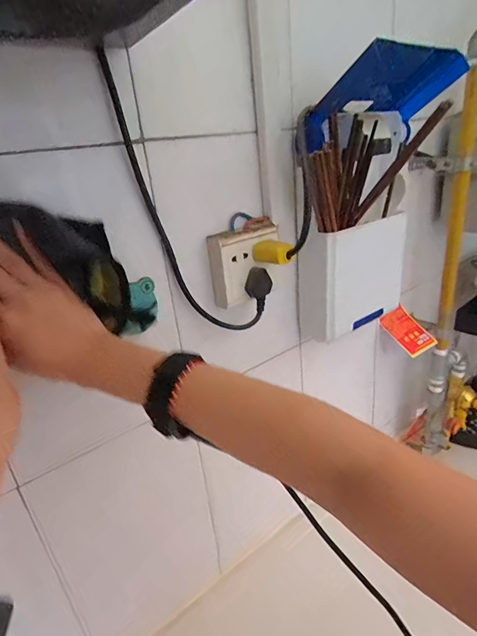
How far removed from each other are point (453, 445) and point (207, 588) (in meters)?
0.628

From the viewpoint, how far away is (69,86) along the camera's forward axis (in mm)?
321

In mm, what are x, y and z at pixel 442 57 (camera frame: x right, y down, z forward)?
(231, -295, 432)

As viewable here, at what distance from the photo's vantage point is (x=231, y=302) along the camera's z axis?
447 mm

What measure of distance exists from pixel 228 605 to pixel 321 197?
597mm

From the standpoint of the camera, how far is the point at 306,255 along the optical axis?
50.7cm

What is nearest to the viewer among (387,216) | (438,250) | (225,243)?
(225,243)

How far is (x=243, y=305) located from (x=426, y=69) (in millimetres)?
352

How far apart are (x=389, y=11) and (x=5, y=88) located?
20.90 inches

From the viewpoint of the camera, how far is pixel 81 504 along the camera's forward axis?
57.4 centimetres

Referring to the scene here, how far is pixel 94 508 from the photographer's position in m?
0.580

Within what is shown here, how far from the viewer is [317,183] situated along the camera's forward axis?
44.5 cm

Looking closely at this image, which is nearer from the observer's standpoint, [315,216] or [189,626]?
[315,216]

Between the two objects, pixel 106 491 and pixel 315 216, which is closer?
pixel 315 216

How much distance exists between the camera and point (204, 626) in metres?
0.556

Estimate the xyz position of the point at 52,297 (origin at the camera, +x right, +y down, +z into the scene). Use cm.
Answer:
(-15.7, -1.7, 32.1)

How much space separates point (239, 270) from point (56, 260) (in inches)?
7.74

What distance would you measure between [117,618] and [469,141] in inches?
34.67

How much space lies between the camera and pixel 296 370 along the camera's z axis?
0.596 m

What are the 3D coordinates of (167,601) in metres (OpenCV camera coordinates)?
(-0.105, 0.420, 0.565)

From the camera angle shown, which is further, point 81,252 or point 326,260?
point 326,260

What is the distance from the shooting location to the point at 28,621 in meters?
0.492

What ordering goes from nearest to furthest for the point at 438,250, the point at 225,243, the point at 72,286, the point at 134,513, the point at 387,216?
the point at 72,286, the point at 225,243, the point at 387,216, the point at 134,513, the point at 438,250
